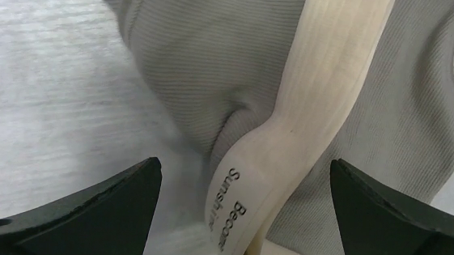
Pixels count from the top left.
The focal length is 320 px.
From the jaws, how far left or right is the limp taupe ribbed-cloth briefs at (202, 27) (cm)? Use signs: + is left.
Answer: 1.8
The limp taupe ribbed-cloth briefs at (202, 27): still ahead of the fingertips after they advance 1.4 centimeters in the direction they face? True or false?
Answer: true
